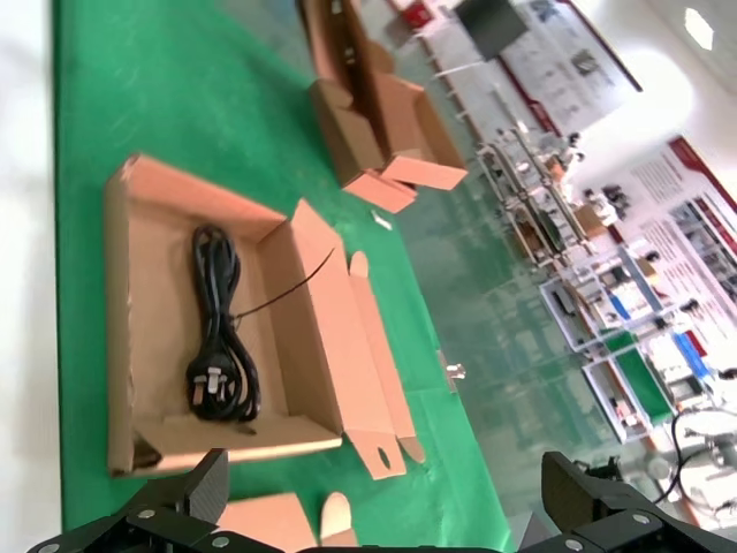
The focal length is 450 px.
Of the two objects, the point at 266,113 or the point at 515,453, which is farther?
the point at 515,453

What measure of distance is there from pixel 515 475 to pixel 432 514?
2086 mm

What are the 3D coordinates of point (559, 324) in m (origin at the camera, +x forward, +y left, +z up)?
(4.850, -2.031, -0.495)

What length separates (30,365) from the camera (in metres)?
0.289

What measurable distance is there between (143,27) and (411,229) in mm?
2504

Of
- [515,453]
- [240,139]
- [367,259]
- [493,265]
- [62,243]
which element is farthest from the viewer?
[493,265]

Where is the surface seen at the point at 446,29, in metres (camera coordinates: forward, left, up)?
(6.153, -1.038, 3.421)

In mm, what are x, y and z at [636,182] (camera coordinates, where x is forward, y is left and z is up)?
(5039, -2992, 1079)

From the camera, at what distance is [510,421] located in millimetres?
2662

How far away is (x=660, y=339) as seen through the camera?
4182mm

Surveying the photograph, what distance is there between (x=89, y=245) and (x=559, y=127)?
5965 mm

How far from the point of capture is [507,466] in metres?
2.336

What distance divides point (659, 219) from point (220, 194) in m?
5.540

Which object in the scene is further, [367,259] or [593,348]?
[593,348]

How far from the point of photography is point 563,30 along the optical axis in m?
5.623

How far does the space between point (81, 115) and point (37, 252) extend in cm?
15.9

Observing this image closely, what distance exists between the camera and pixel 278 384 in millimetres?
440

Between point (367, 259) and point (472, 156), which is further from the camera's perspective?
point (472, 156)

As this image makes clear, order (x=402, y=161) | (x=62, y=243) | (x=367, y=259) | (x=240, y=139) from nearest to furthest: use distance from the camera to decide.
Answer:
(x=62, y=243), (x=240, y=139), (x=367, y=259), (x=402, y=161)

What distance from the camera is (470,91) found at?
6.167m

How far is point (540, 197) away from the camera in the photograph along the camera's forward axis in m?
5.285

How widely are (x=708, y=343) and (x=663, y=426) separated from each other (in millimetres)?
1129

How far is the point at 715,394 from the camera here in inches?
152.16
